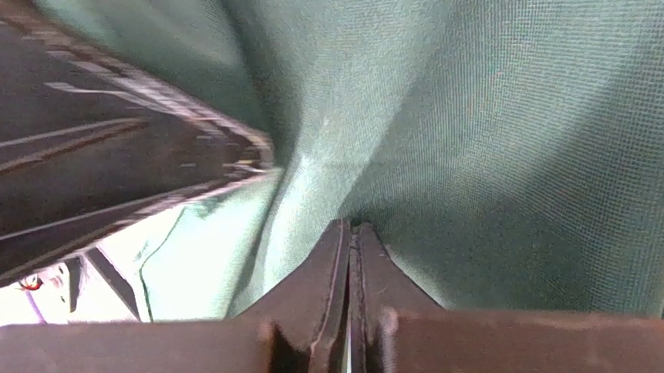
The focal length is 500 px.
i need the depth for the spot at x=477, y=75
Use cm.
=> Depth: 10.7 cm.
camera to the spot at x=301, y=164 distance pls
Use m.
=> 0.152 m.
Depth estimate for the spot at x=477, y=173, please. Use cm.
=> About 11.4 cm.
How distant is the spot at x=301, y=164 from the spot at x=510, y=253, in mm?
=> About 66 mm apart.
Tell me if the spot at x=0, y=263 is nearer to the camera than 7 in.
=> Yep.
